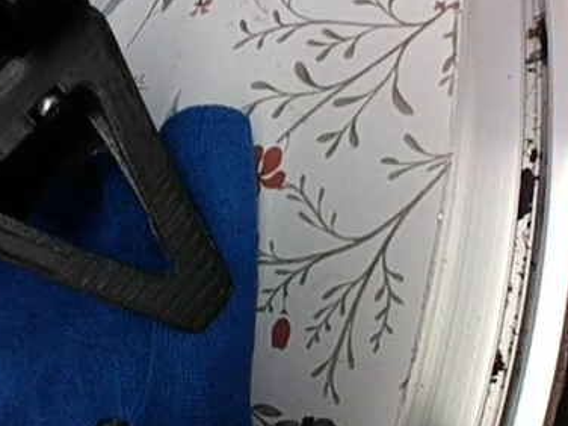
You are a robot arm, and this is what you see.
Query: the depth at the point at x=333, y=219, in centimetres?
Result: 14.3 cm
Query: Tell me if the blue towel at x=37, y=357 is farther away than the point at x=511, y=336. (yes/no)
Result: yes
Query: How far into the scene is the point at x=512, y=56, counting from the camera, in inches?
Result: 5.5 in
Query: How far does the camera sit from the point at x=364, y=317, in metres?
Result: 0.131 m
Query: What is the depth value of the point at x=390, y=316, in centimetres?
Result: 12.8 cm
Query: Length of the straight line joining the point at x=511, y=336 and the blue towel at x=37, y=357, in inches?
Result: 6.0 in
